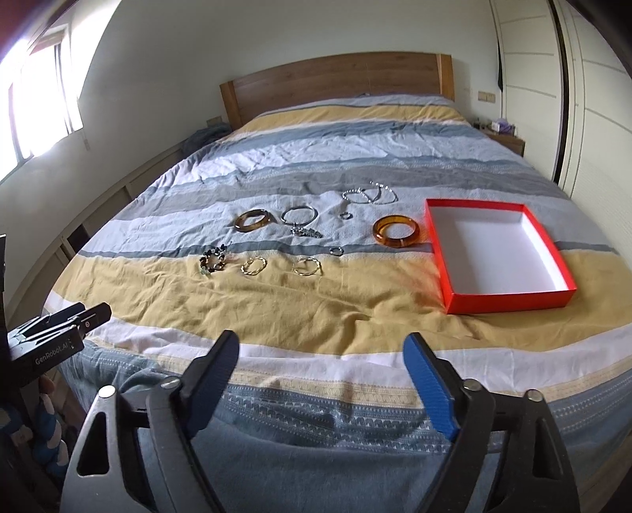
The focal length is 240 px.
**Question:** Depth check: is pixel <326, 275> in front of the red box at <510, 303> from the camera's point of view? (Y/N)
**Answer:** N.

**Question:** Compute the norm of the vector from the striped bed at <300, 316> to the red box at <510, 303>. I need it in inches. Answer in a sentence.
**Answer:** A string stretched from the striped bed at <300, 316> to the red box at <510, 303> would measure 10.0 in.

**Question:** Between the striped bed at <300, 316> and pixel <280, 270>, which is nearer the lens? Answer in a sentence.
**Answer:** Measured from the camera, the closer of pixel <280, 270> and the striped bed at <300, 316> is the striped bed at <300, 316>.

**Question:** distance from camera to pixel <323, 465>, in inches? Answer in a sentence.
**Answer:** Measured from the camera, pixel <323, 465> is 6.0 in away.

**Question:** How far away from the viewer does pixel <144, 314> sit, in inches? Answer in a sentence.
**Answer:** Looking through the camera, pixel <144, 314> is about 13.2 in away.

**Question:** How far away from the viewer does pixel <216, 250> sit, in inches? Answer in a sentence.
**Answer:** The distance from the camera to pixel <216, 250> comes out to 16.6 in.

